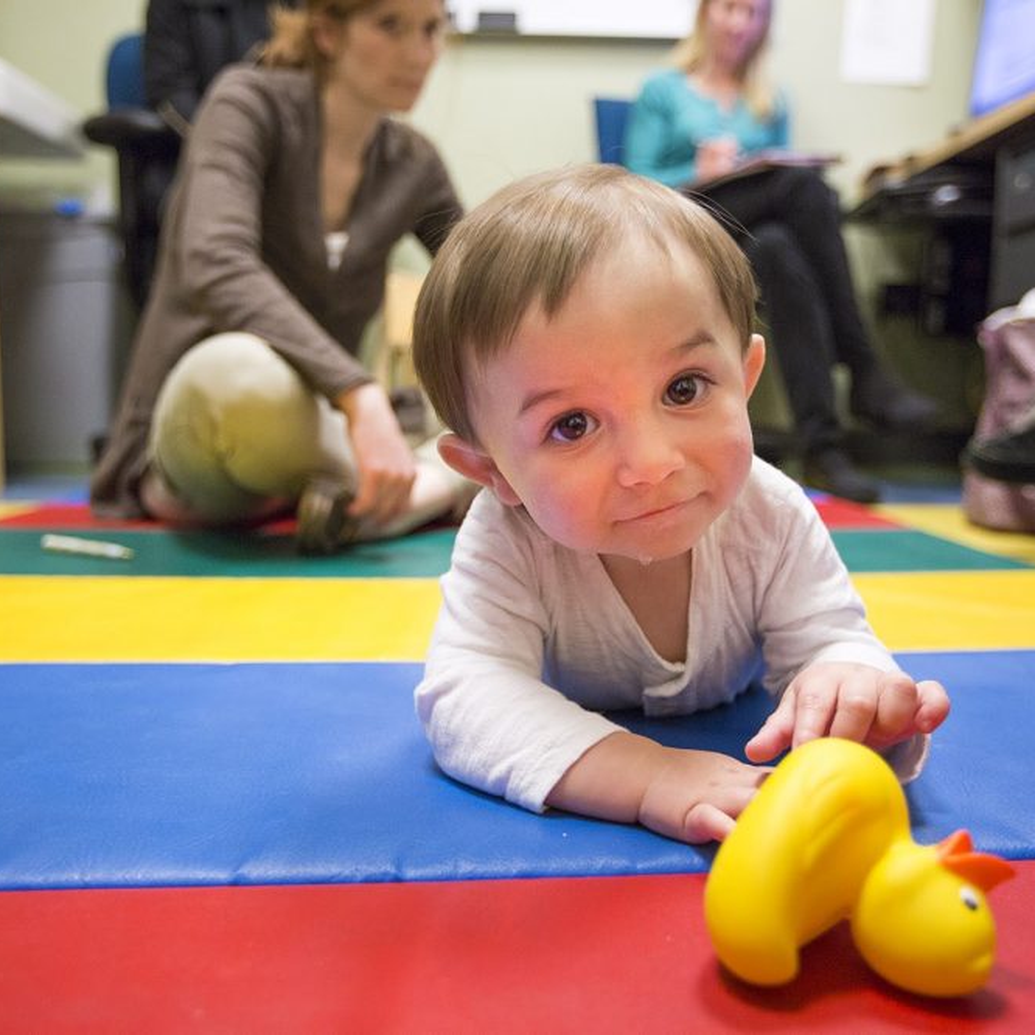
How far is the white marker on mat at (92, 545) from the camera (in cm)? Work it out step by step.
Endpoints: (40, 540), (133, 554)
Actual size ≈ 12.0 cm
Size in pixels = √((133 − 40)² + (554 − 540)²) = 94 px
Focal length ≈ 1020 px
Distance from the camera = focal length × actual size ÷ size in pixels = 1020 × 12.0 ÷ 94 = 130.2 cm
